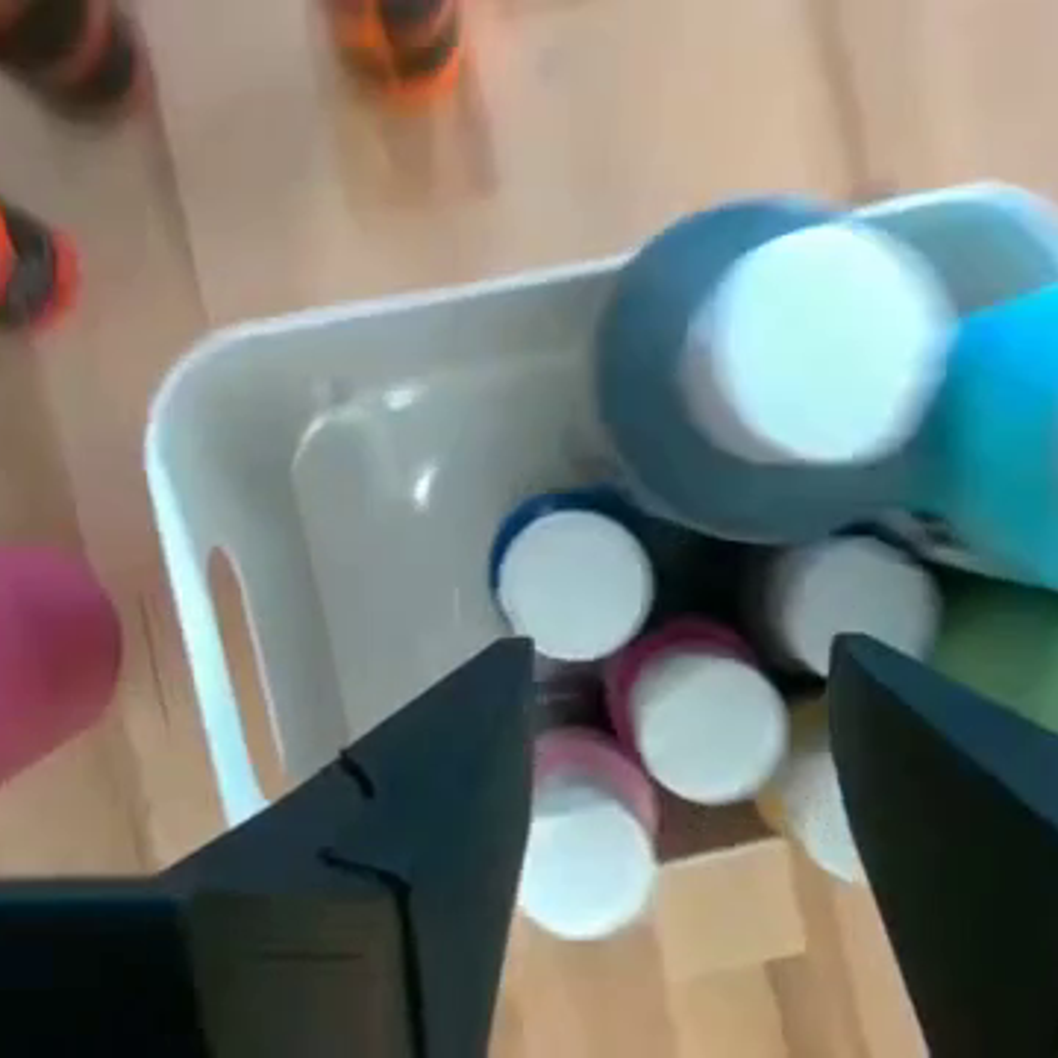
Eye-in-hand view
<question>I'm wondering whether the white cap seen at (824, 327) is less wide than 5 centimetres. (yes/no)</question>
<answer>Yes</answer>
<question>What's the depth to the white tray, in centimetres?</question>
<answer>Around 26.4 centimetres</answer>
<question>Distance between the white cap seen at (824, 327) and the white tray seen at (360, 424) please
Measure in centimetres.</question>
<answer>Around 18.2 centimetres</answer>
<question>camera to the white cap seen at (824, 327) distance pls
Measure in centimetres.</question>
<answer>Around 10.8 centimetres</answer>
